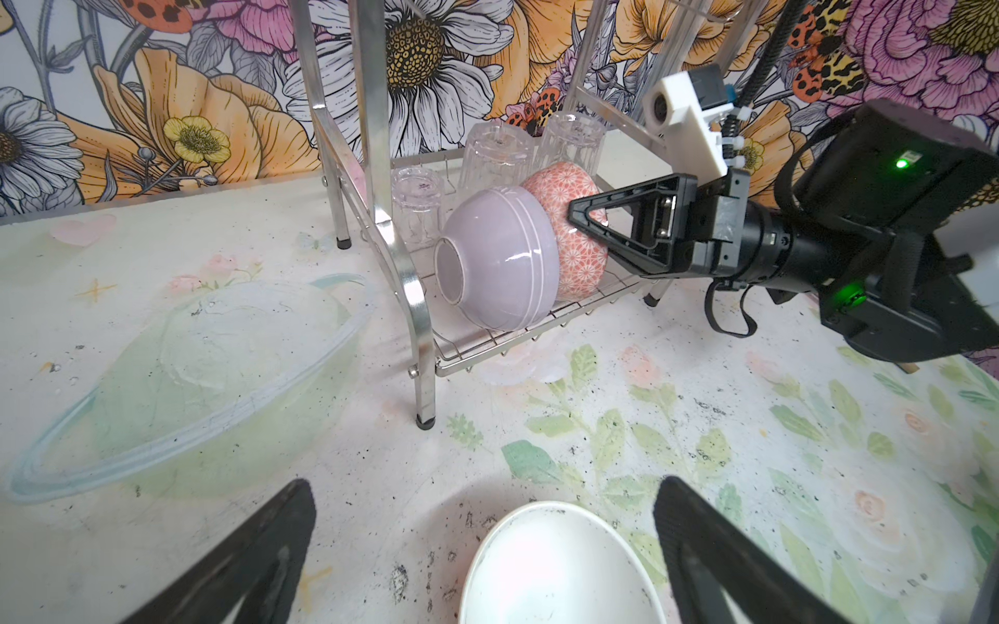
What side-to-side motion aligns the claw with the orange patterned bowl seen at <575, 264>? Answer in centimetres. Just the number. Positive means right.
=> +7.2
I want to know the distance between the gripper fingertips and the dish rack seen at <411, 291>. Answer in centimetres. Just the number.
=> 13.1
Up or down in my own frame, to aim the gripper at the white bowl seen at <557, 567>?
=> down
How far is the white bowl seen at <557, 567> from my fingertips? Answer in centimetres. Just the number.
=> 20.1
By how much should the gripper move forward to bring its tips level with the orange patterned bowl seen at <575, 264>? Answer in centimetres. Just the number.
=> 19.3
